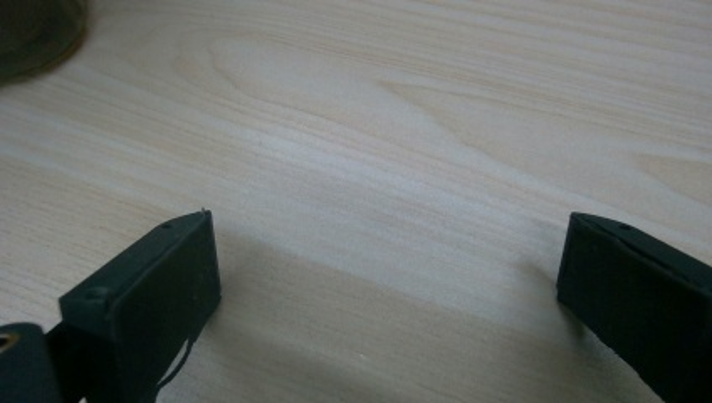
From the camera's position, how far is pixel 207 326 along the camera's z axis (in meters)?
0.094

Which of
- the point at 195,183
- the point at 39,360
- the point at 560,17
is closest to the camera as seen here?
the point at 39,360

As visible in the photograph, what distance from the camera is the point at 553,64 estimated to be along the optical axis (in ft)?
0.448

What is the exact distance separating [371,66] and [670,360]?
118 mm

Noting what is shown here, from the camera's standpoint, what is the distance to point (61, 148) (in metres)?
0.120

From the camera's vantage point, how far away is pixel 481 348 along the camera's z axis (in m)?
0.091

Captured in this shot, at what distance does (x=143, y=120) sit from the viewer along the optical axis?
126 millimetres

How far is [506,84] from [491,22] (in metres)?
0.034

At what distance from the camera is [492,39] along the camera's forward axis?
14.3cm

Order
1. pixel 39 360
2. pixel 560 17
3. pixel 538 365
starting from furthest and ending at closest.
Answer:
pixel 560 17
pixel 538 365
pixel 39 360

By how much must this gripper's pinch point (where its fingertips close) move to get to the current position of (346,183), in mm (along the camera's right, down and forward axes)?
(-11, -12, 1)

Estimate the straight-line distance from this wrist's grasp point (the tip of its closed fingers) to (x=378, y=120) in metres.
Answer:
0.036

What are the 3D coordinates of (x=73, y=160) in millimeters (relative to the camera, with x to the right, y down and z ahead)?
(-92, -13, 118)

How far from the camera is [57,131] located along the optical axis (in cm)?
12.4

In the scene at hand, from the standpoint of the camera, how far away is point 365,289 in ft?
0.322

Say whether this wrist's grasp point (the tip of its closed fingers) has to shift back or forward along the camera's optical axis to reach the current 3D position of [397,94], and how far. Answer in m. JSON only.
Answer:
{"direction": "forward", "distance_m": 0.018}

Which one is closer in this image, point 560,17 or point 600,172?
point 600,172

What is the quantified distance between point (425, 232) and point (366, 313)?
1.12 inches

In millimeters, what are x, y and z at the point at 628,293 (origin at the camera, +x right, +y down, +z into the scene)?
(50, 17, 66)

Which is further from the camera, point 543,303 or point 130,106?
point 130,106

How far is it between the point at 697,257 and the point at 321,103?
12.2cm

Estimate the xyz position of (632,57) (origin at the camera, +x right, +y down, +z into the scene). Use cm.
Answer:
(10.6, -5.5, 13.8)

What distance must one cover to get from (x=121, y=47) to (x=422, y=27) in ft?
0.392

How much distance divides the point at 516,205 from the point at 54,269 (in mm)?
134

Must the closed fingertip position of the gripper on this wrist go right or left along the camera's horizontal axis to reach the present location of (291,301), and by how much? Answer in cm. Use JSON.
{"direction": "left", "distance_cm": 2.6}

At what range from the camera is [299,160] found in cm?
11.7

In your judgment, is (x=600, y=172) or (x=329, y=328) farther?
(x=600, y=172)
